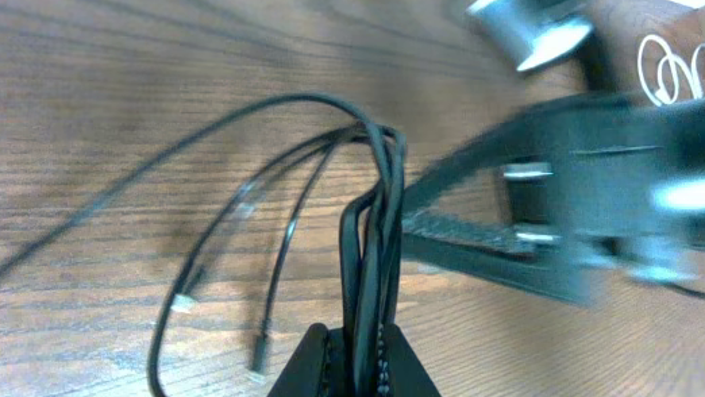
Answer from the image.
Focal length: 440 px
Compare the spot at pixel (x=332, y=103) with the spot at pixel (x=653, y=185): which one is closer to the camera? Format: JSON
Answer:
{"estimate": "spot at pixel (x=653, y=185)"}
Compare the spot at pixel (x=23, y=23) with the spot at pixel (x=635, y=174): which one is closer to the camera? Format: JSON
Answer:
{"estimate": "spot at pixel (x=635, y=174)"}
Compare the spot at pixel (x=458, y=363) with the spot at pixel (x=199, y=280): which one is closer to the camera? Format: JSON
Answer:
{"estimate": "spot at pixel (x=199, y=280)"}
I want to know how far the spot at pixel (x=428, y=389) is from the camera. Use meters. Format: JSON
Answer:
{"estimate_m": 0.066}
